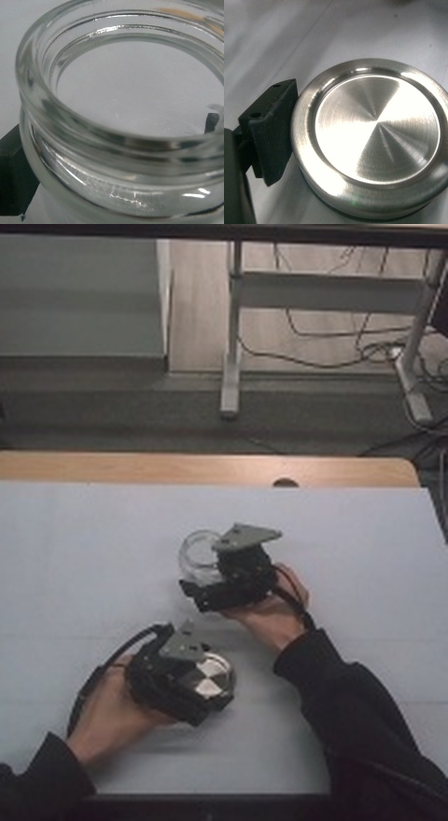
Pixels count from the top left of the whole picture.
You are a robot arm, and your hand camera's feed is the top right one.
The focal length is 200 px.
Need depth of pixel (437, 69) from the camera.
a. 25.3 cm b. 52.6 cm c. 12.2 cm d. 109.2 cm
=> c.
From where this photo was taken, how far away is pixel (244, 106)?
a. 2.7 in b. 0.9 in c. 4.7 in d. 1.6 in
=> c.
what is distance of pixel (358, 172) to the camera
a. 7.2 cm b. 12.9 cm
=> a.
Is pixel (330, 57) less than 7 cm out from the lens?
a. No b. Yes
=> a.
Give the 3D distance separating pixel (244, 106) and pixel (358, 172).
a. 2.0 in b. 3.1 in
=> b.
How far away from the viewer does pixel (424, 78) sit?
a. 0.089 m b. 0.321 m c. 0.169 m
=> a.
